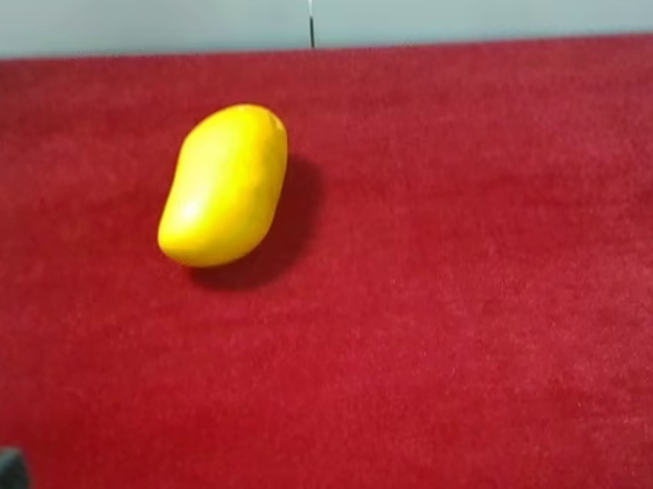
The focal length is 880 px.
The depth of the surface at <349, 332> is 47.9 cm.
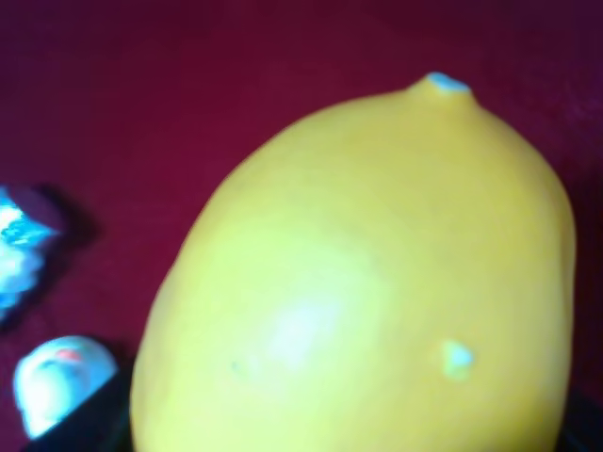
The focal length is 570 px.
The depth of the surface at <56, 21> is 24.3 cm.
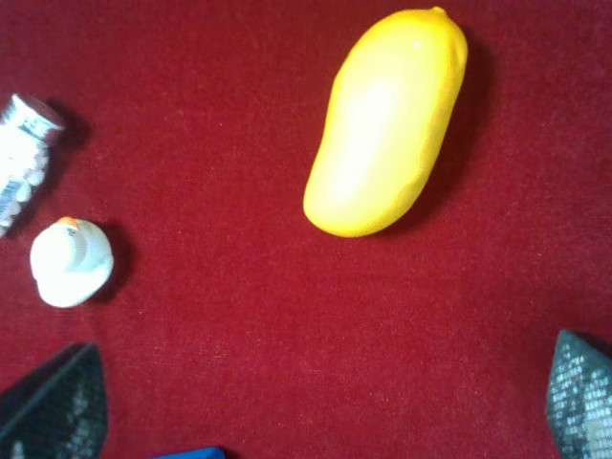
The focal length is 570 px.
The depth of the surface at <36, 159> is 33.1 cm.
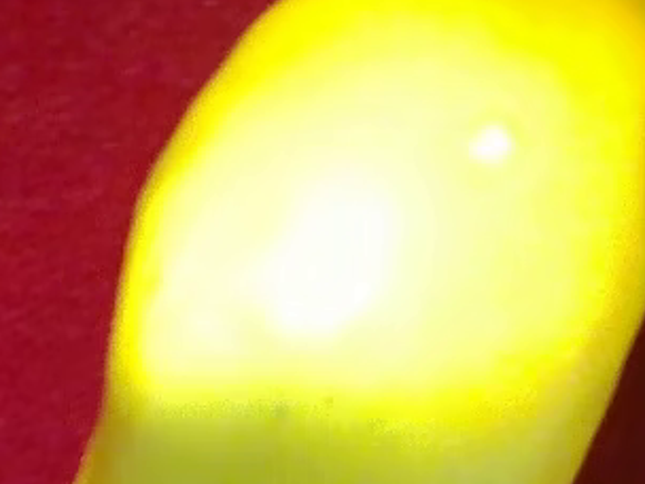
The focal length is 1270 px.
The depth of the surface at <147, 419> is 14.7 cm.
